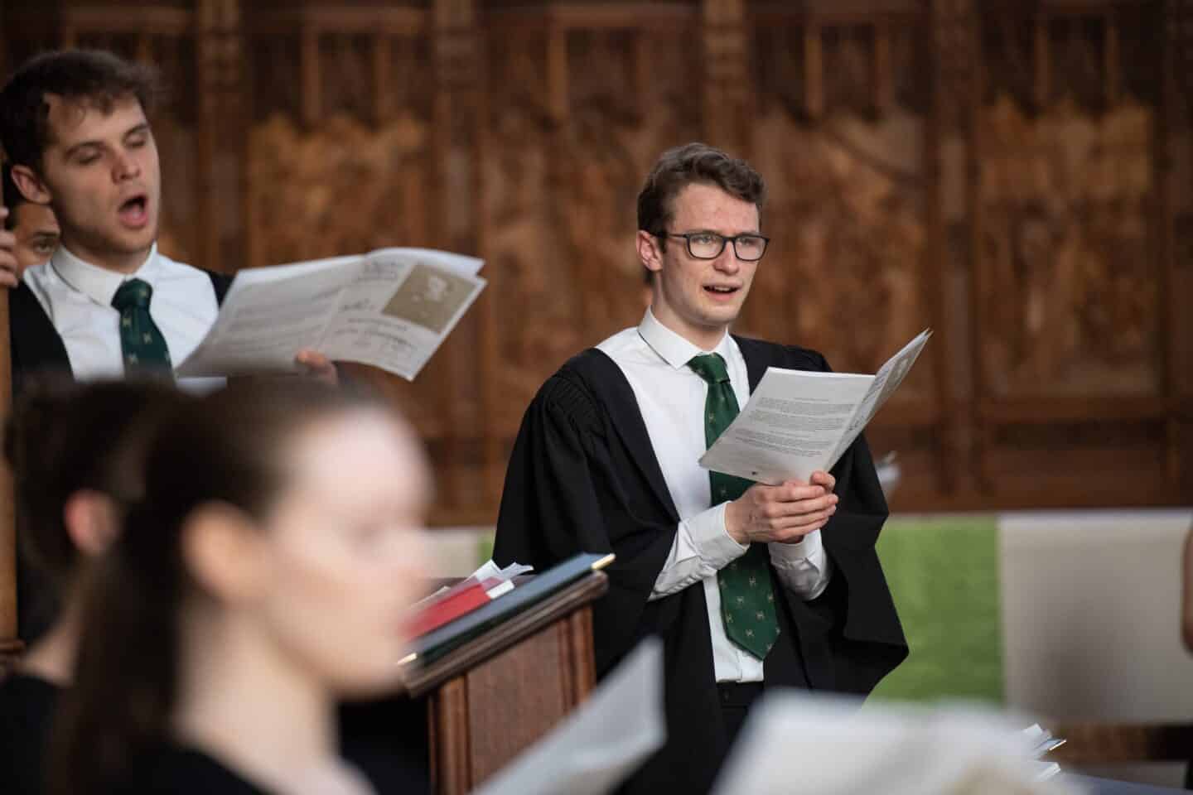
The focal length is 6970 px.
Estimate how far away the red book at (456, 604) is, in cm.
773.7
